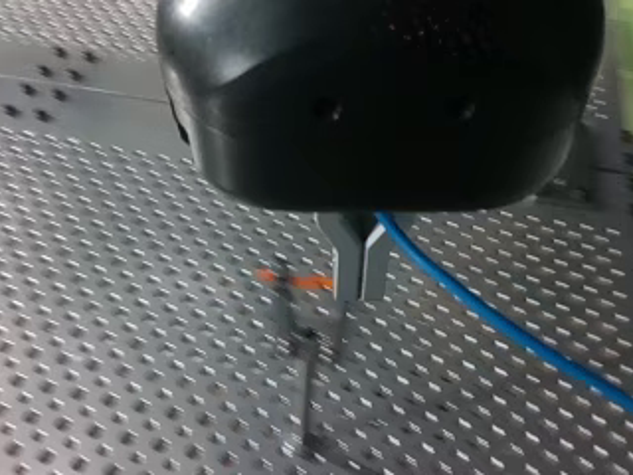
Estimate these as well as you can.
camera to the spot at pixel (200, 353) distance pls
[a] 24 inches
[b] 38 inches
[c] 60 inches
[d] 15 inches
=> d
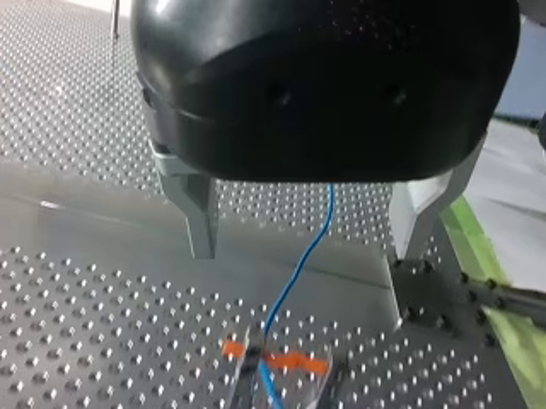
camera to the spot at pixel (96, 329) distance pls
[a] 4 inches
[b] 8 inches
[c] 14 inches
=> c
